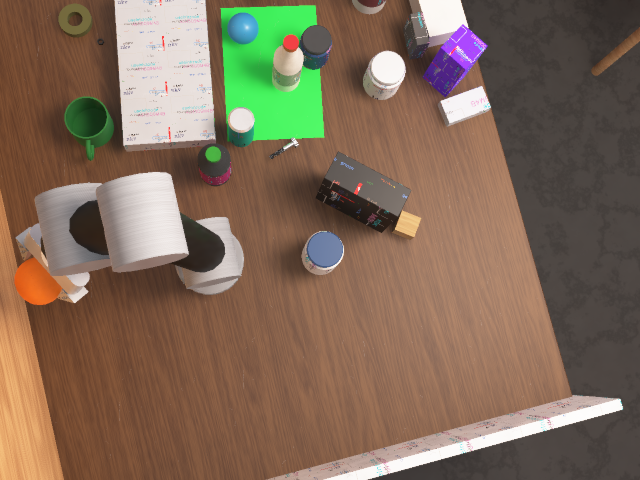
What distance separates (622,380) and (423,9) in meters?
1.25

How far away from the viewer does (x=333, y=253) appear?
185.8 cm

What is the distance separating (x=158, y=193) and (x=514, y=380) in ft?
3.29

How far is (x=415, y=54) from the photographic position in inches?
79.98

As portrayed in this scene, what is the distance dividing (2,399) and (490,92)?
1680 mm

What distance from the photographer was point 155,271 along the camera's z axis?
1955mm

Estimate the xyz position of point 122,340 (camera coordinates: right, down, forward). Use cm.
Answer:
(-40.4, 20.6, 193.1)

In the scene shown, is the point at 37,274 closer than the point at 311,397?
Yes

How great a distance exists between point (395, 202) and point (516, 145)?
1.02 m

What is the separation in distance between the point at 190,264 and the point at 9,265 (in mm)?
473

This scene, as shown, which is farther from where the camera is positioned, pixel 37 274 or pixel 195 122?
pixel 195 122

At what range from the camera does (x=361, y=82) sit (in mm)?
2045

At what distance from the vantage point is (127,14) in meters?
1.96

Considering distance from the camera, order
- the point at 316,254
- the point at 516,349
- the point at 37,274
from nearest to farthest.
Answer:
1. the point at 37,274
2. the point at 316,254
3. the point at 516,349

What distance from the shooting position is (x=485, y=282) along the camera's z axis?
2.01 meters

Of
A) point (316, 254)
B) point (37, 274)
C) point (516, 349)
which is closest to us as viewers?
point (37, 274)

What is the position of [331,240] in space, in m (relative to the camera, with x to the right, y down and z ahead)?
(0.023, 0.001, 1.861)

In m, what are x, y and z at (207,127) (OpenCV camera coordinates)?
(-0.232, -0.232, 1.945)

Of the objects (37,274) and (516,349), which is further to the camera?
(516,349)

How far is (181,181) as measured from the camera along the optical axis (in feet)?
6.51

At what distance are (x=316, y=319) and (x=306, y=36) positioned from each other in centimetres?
58.5

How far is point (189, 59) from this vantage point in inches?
77.22

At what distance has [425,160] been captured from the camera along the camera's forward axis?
2033 millimetres
